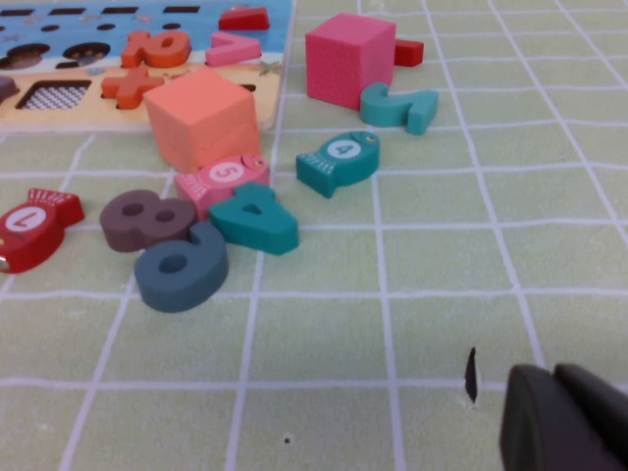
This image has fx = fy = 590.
(1) Tell me the distance from the viewpoint to pixel (248,196). In millimetres, please.
Solution: ~292 millimetres
(2) Depth estimate for pixel (405,28), please. In millimetres, please.
Solution: ~483 millimetres
(3) How far from the camera would you say pixel (201,100) is in millimetres?
Solution: ~309 millimetres
(4) How far do you reckon pixel (78,61) is from pixel (201,100) in millimetres?
Solution: ~170 millimetres
(5) Guess how far pixel (78,61) is from the lens. In millimetres, please.
Solution: ~428 millimetres
